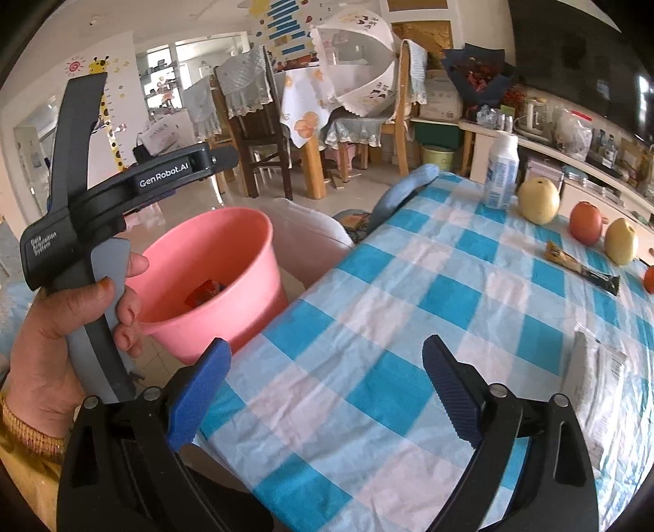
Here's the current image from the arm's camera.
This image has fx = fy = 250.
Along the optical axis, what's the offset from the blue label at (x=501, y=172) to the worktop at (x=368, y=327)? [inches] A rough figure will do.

-3

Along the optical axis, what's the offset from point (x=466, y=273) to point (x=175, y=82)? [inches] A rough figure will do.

90

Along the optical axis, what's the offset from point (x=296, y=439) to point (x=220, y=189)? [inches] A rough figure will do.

66

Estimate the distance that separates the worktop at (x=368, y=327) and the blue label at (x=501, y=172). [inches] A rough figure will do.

13

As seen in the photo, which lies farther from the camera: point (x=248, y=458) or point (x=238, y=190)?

point (x=238, y=190)

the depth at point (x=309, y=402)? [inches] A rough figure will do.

7

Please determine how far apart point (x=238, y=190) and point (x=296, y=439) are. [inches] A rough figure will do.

75

